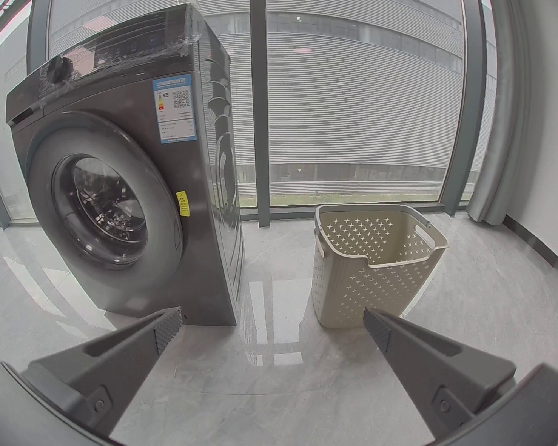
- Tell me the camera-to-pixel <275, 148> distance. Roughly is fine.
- About 39 in from the camera.
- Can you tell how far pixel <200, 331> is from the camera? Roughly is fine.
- 24 in or so.
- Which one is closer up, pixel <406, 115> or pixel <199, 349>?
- Pixel <199, 349>, by the look of it.
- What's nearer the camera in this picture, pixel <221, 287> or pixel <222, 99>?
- Pixel <222, 99>, it seems.
